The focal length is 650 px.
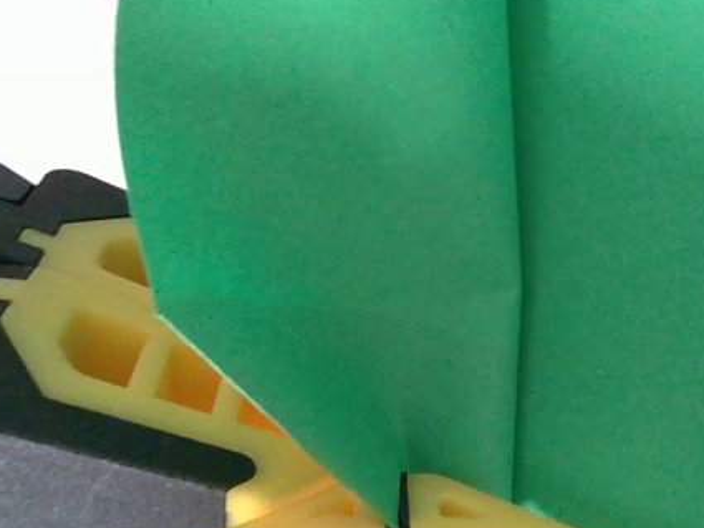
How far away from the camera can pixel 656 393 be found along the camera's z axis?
0.250 ft

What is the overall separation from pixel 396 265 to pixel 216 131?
26 mm

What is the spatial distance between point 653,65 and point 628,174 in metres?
0.012

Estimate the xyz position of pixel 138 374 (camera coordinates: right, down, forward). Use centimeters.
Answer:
(-2.6, 1.4, 8.3)

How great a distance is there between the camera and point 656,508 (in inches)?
3.07

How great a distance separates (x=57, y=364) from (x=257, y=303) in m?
0.025

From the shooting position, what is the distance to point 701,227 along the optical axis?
68mm

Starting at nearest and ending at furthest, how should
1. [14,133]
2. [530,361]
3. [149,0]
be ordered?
[149,0], [530,361], [14,133]

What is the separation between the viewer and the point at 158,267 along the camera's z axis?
0.239 feet

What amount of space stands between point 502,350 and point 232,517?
4.0 centimetres

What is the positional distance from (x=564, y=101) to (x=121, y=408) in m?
0.062

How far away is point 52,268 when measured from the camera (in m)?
0.090

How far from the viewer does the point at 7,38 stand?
238 mm

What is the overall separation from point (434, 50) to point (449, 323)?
33 mm

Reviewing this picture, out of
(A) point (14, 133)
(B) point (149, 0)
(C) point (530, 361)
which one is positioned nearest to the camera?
(B) point (149, 0)

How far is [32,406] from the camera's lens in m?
0.072

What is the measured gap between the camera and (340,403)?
8.1 cm

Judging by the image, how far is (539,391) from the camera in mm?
87

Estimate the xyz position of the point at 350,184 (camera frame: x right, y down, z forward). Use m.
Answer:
(0.000, -0.009, 0.074)

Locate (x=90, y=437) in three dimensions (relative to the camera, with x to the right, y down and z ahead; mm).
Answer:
(-28, 19, 73)

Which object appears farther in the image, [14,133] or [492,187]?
[14,133]

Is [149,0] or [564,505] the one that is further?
[564,505]
